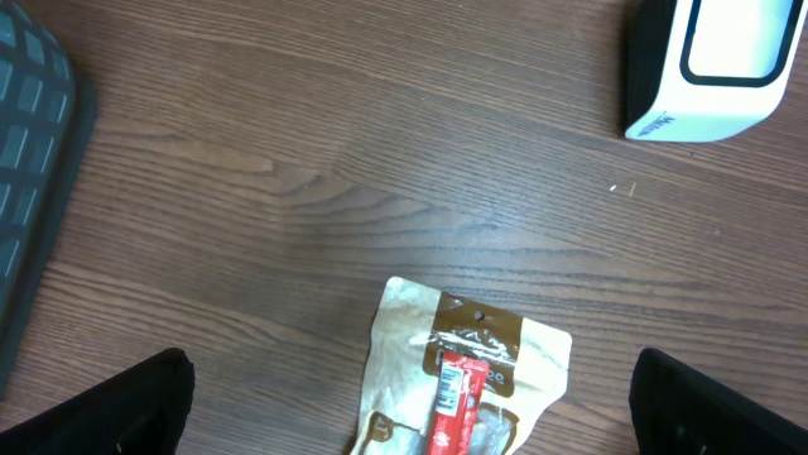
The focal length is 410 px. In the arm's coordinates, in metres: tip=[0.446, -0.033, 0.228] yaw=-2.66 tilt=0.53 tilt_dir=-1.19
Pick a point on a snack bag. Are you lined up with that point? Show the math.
Snack bag: pixel (431, 322)
Spot straight below the gripper: (388, 291)
Offset right in the picture: about 0.033 m
Offset up in the picture: about -0.023 m
Picture right, in the arm's axes = (cos(yaw), sin(yaw)) = (cos(-2.66), sin(-2.66)) = (-0.886, -0.463)
Picture up, in the arm's axes = (-sin(yaw), cos(yaw)) = (0.463, -0.886)
Move = offset right * picture right + offset up * picture up = 0.033 * (-0.886, -0.463) + (-0.023) * (0.463, -0.886) = (-0.040, 0.005) m
Target = tip + move = (0.446, -0.033) + (-0.040, 0.005) = (0.406, -0.028) m
Distance to move = sqrt((-0.040)^2 + 0.005^2) = 0.040 m
Lined up (within 0.02 m)? 0.040 >= 0.02, so no
